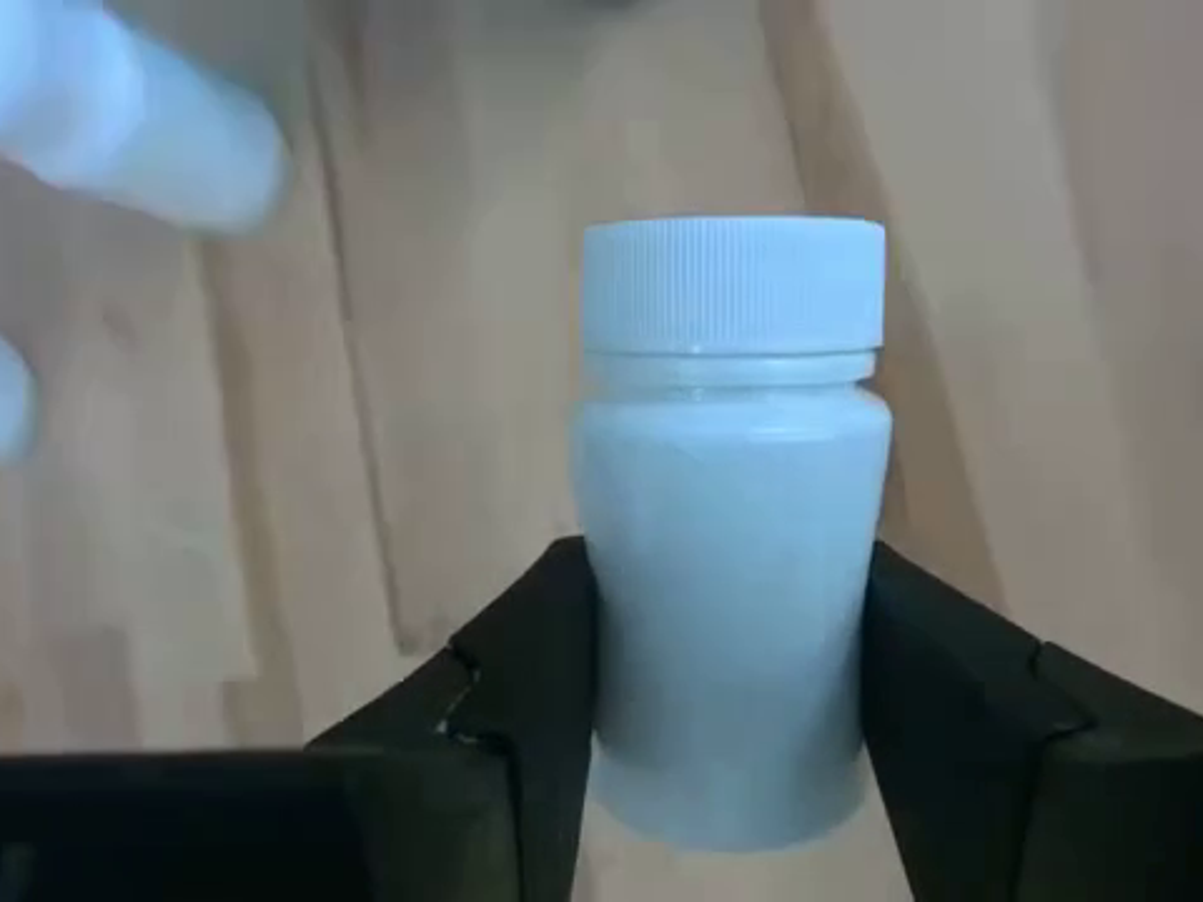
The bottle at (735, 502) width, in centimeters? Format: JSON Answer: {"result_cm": 3.3}
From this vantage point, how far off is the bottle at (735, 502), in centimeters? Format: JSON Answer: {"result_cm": 8.3}
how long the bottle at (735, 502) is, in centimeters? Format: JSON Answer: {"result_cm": 6.9}
